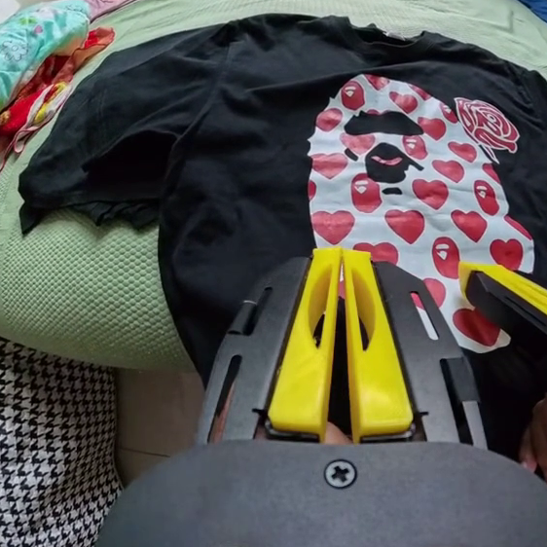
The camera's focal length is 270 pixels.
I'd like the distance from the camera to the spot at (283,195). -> Estimated at 0.309 m.
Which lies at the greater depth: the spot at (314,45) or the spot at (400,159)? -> Probably the spot at (314,45).
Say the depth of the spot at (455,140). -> Depth: 0.308 m.
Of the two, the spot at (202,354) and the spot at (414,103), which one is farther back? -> I think the spot at (414,103).
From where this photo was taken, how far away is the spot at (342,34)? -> The depth is 0.374 m.
